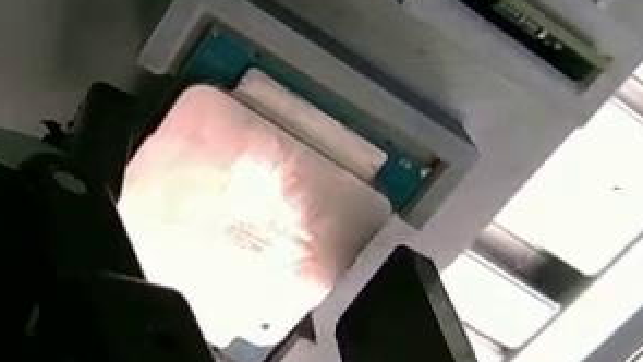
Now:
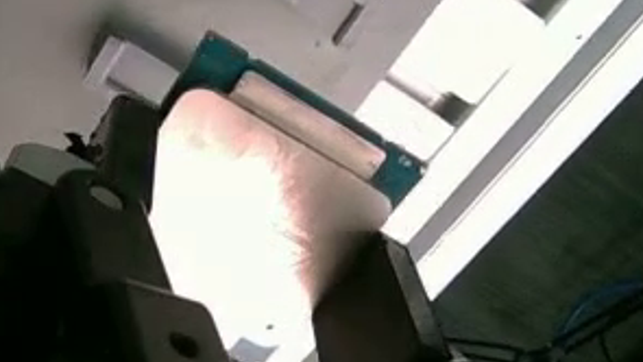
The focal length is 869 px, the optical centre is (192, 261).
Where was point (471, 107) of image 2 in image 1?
[588, 279]
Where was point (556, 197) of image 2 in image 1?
hidden
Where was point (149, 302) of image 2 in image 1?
on the gripper
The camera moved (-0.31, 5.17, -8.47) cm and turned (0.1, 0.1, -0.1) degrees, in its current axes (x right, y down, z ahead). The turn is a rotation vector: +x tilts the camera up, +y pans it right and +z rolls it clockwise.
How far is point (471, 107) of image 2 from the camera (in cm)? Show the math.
Same point in image 1: (588, 279)
Lens distortion: small
With the camera's turn undone = (588, 279) rotated by (-0.1, -0.1, 0.1) degrees = (586, 281)
Shift in y = 281 - 107 = 174 px
Pixels from centre = 281 - 261 = 20 px
Depth = (focal length * move down - pixels from centre * move ahead) / shift = (869 * 5.17 - 20 * (-8.47)) / 174 = (4492.73 - (-169.4)) / 174 = 4662.13 / 174 = 26.8 cm
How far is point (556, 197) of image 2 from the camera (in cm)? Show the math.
Same point in image 1: hidden, so can't triangulate
Depth ≈ 120.6 cm
